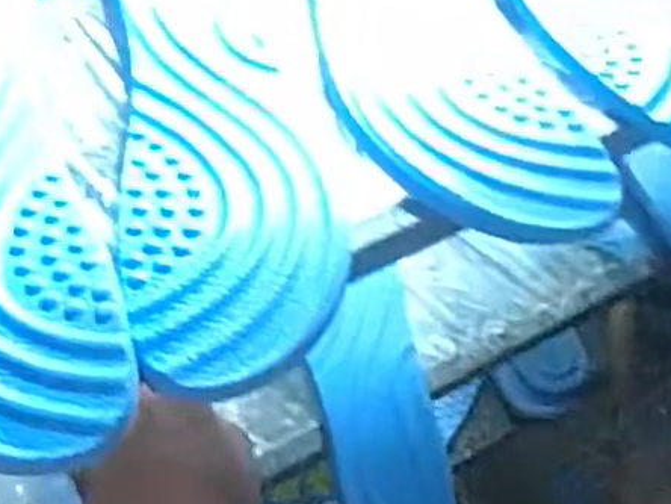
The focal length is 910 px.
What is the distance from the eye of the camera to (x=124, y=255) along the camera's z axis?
12.84 inches

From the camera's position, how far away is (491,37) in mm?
423

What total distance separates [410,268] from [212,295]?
264 mm

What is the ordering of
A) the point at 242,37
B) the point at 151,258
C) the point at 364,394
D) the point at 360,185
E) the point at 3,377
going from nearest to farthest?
the point at 3,377
the point at 151,258
the point at 360,185
the point at 242,37
the point at 364,394

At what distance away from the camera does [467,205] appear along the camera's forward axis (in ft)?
1.206

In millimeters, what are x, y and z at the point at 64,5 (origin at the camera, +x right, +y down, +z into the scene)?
(-126, -115, 412)

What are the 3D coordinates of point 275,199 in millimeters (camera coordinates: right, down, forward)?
(-24, -21, 353)

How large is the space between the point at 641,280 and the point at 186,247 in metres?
0.363

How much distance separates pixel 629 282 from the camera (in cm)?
59.9

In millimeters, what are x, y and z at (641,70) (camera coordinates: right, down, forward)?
(130, -78, 414)

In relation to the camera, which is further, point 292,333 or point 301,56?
point 301,56

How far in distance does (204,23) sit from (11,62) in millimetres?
88

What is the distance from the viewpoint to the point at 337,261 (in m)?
0.335

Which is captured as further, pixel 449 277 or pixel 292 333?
pixel 449 277

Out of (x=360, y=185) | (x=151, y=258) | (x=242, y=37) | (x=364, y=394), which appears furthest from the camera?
(x=364, y=394)

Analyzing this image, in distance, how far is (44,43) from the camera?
39.6 centimetres

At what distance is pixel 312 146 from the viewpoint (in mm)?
374

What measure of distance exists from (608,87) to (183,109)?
0.596 feet

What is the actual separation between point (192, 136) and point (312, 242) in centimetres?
7.5

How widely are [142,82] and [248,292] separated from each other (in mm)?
122

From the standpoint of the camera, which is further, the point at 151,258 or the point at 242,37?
the point at 242,37

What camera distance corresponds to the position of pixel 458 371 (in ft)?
1.812

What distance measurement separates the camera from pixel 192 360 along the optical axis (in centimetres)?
30.5
